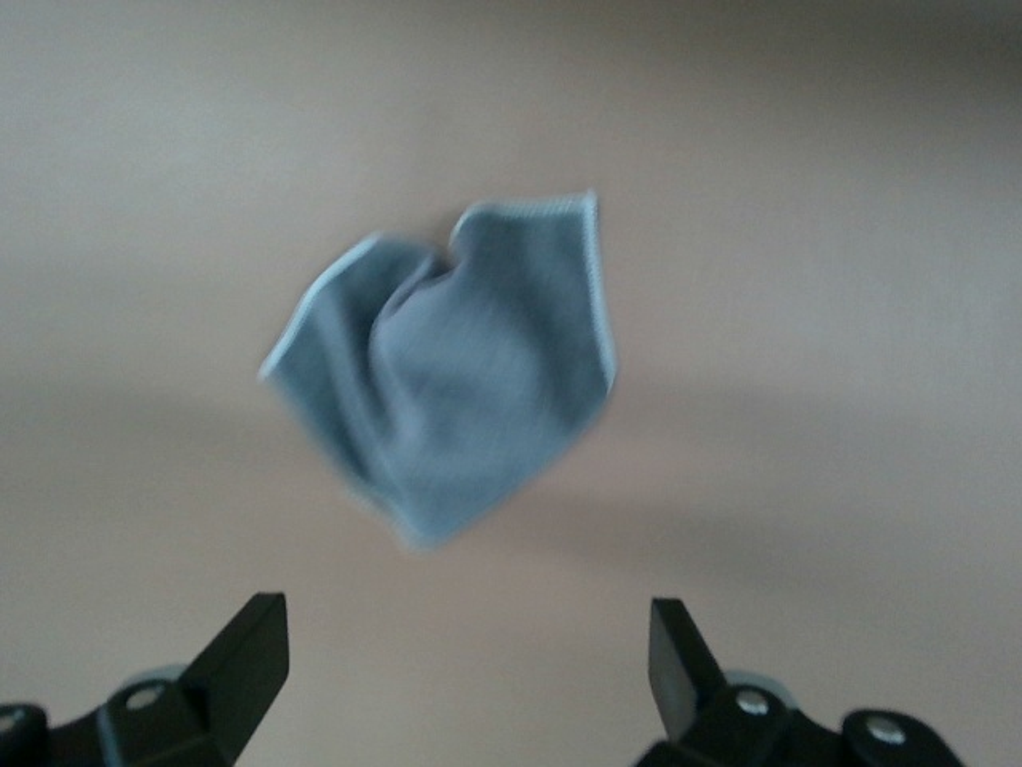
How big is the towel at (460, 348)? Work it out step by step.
Physical size ~ 21.1 cm
Edge pixels: (328, 456), (598, 236)
Size in pixels = sqrt((598 - 328)**2 + (456 - 236)**2) = 348 px
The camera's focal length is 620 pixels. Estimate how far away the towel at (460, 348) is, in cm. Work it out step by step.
Distance from the camera = focal length * physical size / size in pixels = 620 * 21.1 / 348 = 37.6 cm
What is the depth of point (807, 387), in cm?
38.2
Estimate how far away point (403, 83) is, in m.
0.35
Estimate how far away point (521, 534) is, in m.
0.39
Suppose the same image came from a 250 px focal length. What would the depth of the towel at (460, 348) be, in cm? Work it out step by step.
Distance from the camera = focal length * physical size / size in pixels = 250 * 21.1 / 348 = 15.2 cm
